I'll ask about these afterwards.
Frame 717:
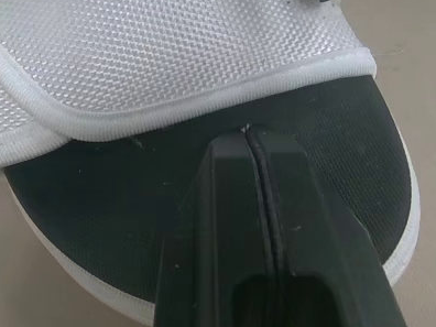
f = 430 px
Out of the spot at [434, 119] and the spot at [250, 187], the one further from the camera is the spot at [434, 119].
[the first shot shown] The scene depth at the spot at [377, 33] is 141 millimeters.
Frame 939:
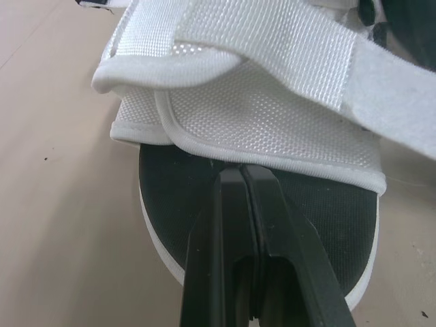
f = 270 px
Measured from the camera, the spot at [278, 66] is 75 millimeters away.
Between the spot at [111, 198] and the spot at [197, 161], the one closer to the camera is the spot at [197, 161].
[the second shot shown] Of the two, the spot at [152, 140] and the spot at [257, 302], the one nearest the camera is the spot at [257, 302].
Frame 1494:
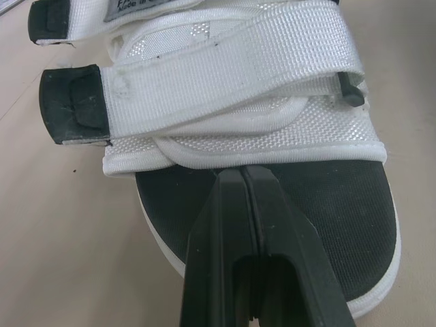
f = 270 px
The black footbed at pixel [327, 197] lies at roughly 92 millimeters from the camera.
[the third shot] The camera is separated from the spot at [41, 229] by 141 millimeters.
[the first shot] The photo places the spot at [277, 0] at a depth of 105 millimeters.
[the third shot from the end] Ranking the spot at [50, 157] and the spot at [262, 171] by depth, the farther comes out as the spot at [50, 157].
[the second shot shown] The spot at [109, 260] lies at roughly 111 millimeters from the camera.
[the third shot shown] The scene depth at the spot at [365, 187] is 93 millimeters.
